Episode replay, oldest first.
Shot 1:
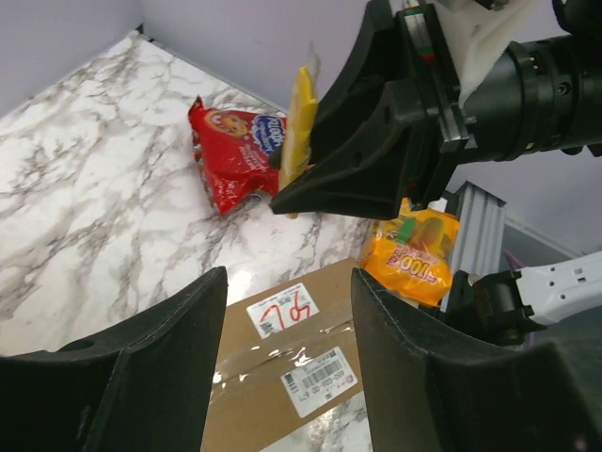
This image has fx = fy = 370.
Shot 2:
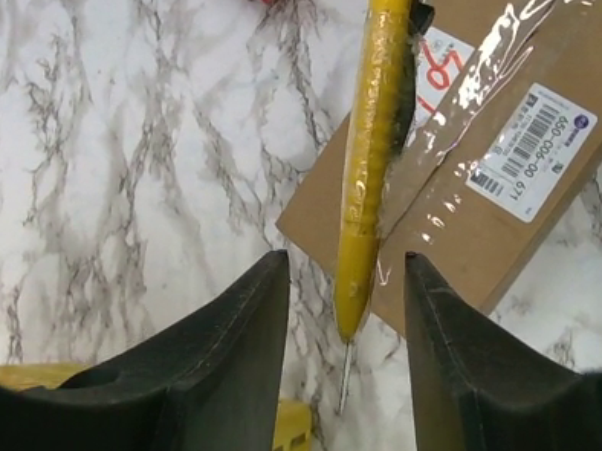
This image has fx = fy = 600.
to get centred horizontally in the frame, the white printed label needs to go left.
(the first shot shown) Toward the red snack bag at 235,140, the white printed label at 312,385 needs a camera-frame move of 4.5 inches to the left, 11.9 inches up and 6.8 inches forward.
